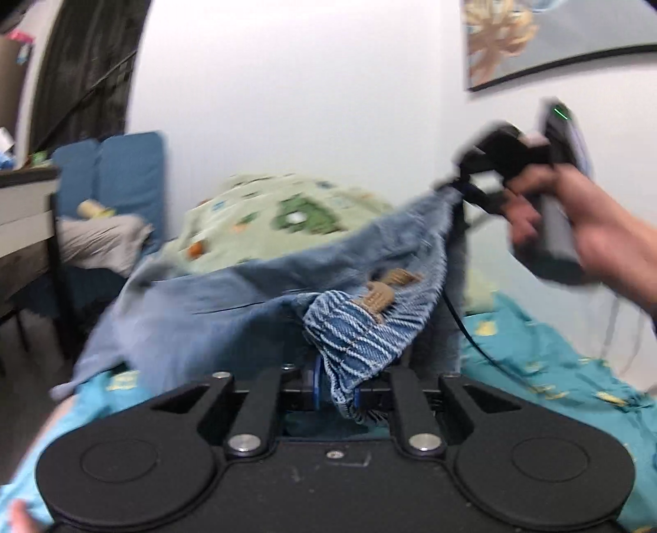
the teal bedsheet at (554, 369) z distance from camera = 46.3cm
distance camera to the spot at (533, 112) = 65.8cm
